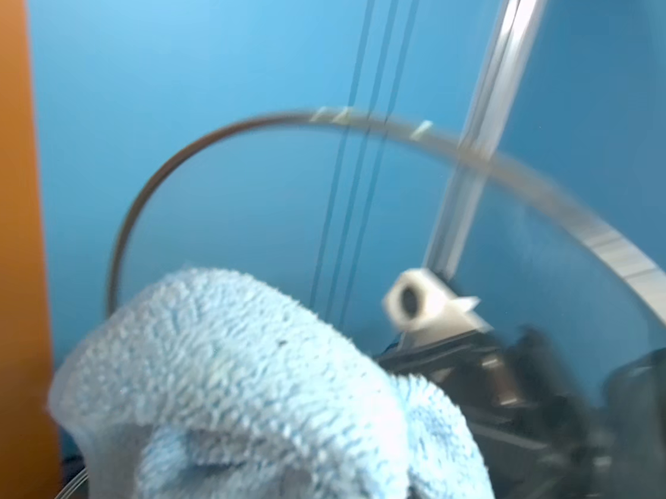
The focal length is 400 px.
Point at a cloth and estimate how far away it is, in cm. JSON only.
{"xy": [243, 396], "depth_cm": 6.8}
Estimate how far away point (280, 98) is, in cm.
45.5
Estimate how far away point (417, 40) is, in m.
0.546
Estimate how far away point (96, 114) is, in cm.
35.0
